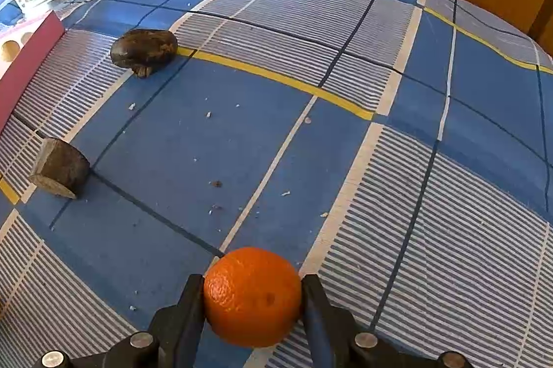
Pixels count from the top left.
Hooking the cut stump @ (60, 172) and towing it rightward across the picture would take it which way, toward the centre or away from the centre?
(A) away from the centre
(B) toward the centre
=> (B) toward the centre
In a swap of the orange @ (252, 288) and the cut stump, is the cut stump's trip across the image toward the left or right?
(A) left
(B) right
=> (B) right
